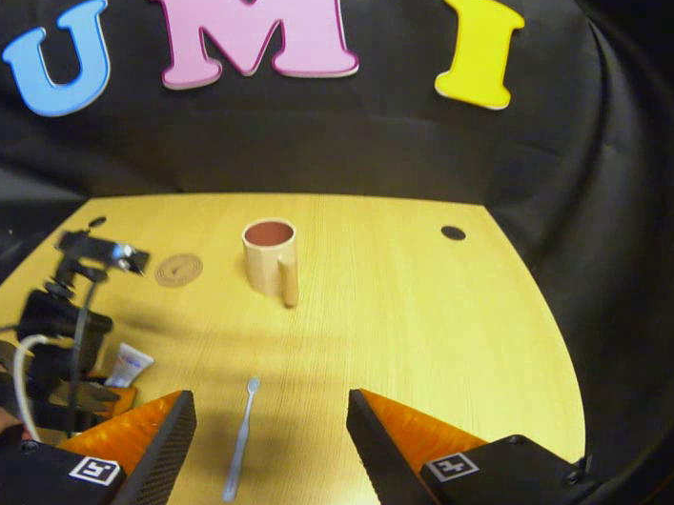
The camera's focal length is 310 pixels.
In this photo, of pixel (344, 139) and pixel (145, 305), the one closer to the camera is pixel (145, 305).
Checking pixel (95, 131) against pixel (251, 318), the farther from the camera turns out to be pixel (95, 131).
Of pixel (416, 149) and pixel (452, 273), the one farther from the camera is pixel (416, 149).
